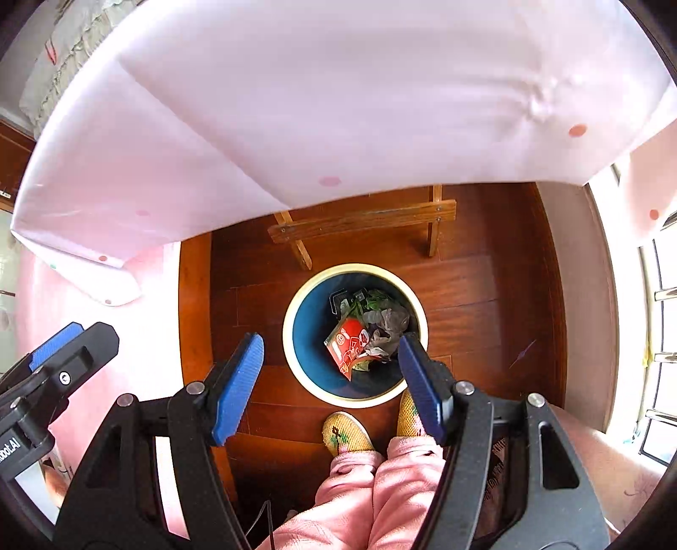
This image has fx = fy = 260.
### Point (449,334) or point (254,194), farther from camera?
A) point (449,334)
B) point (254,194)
A

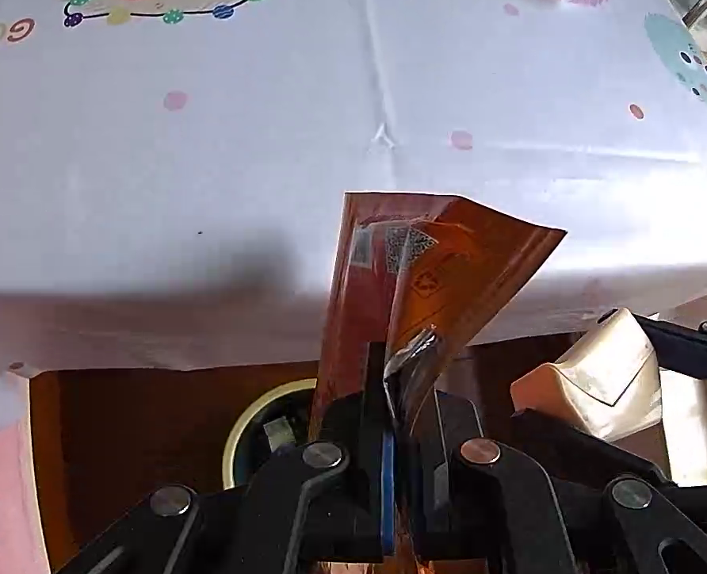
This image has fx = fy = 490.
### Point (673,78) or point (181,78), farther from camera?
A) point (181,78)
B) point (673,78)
B

